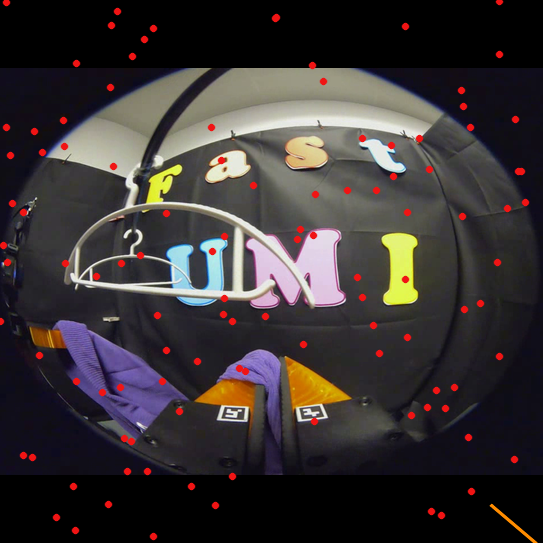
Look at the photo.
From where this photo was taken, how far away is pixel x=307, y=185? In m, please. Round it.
0.62 m from the camera.

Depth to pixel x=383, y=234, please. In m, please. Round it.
It's roughly 0.54 m from the lens.

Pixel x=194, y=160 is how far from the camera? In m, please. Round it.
Around 0.75 m.

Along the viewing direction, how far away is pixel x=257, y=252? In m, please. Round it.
Somewhere near 0.64 m.

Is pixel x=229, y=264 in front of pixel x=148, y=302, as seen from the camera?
yes

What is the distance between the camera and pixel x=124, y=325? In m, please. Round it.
0.75 m, roughly.

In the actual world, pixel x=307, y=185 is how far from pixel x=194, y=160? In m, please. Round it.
Somewhere around 0.66 m.

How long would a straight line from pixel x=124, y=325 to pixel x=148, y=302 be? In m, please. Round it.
Just about 0.29 m.

